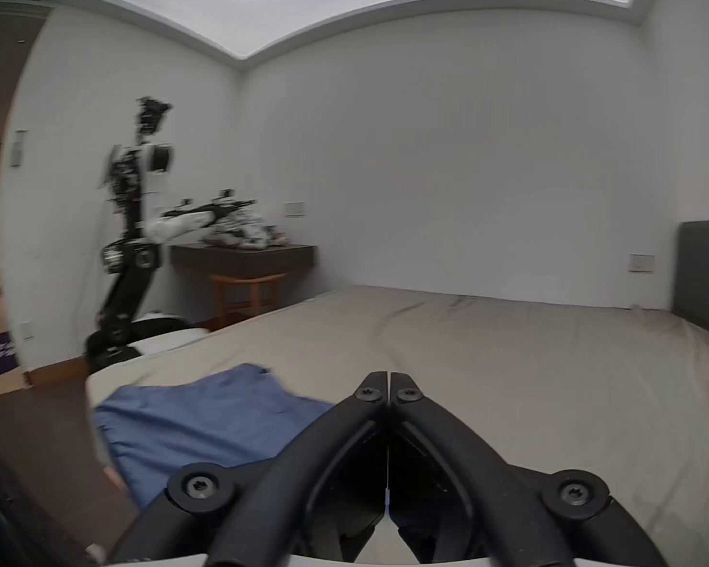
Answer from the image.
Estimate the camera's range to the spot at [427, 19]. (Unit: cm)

Roughly 115.7 cm.

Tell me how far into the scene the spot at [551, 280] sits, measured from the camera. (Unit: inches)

I'd estimate 46.6 in.

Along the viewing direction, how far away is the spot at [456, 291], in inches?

It's about 56.6 in away.

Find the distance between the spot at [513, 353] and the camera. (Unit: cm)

Maybe 73.1 cm.

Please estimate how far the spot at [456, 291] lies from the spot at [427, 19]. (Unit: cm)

Just about 177.4 cm.

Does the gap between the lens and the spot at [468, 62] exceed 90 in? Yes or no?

No.

